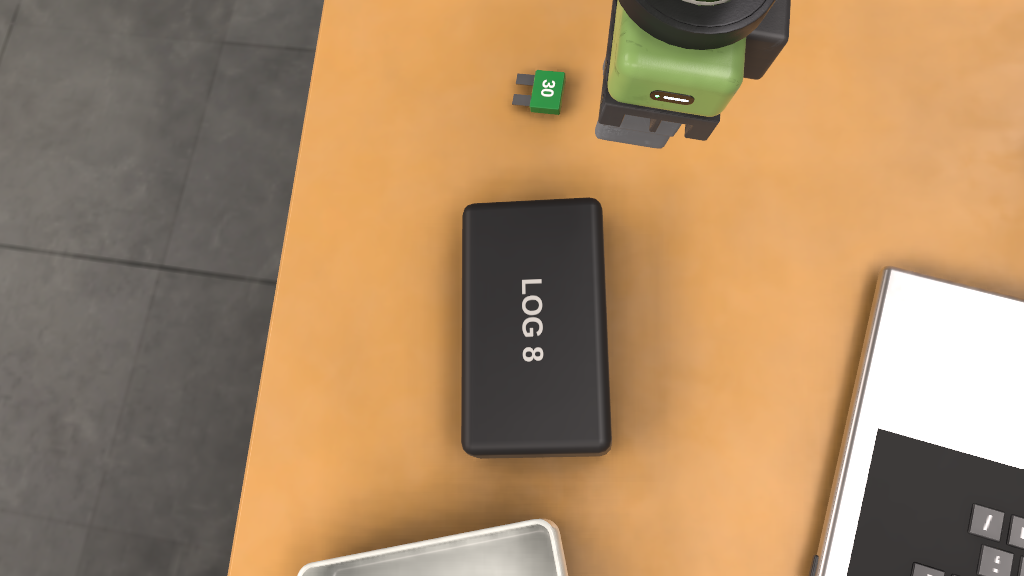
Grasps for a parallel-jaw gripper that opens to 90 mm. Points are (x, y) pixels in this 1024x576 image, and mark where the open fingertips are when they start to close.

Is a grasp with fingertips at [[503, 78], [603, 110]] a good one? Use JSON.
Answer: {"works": false, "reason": "slips"}

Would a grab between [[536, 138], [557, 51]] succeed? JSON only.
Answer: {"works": true}

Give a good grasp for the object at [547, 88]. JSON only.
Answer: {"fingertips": [[536, 130], [553, 58]]}

